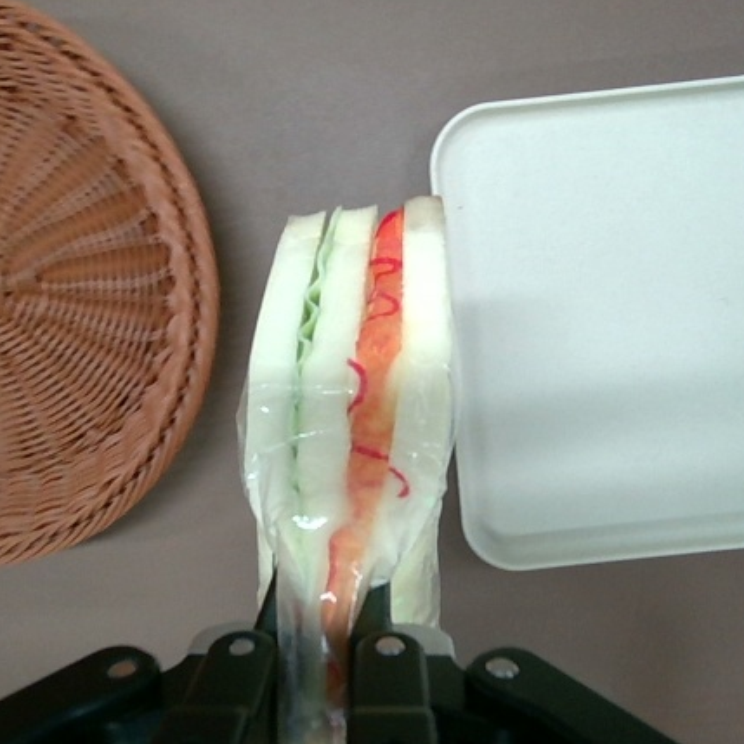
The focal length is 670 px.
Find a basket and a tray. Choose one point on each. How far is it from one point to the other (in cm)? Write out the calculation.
Basket: at (25, 287), depth: about 37.0 cm
Tray: at (691, 264), depth: about 37.8 cm
Difference in the image plane: about 37.2 cm
Depth difference = 37.8 - 37.0 = 0.8 cm
Straight-line distance = sqrt(difference in the image plane^2 + depth difference^2) = sqrt(37.2^2 + 0.8^2) = 37.2 cm
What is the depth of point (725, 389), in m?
0.389
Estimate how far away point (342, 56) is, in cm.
36.5
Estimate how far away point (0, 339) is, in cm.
37.7
